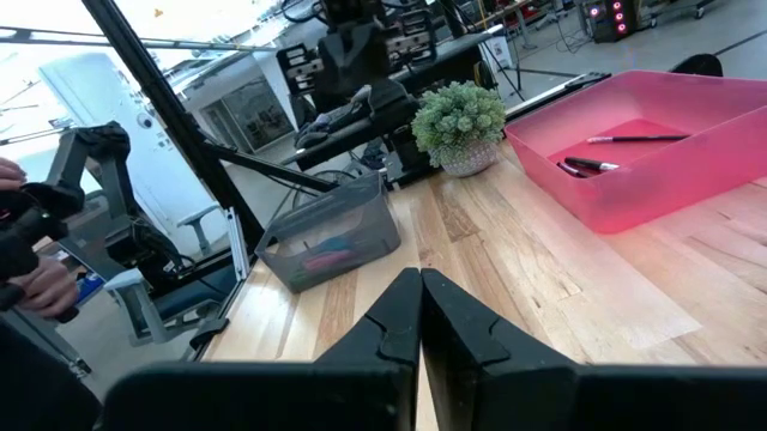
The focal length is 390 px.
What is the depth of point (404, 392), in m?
0.038
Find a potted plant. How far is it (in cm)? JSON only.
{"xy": [461, 113], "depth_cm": 57.2}
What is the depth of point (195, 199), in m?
4.333
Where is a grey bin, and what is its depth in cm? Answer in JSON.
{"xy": [307, 232], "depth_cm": 66.5}
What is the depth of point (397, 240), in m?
0.542
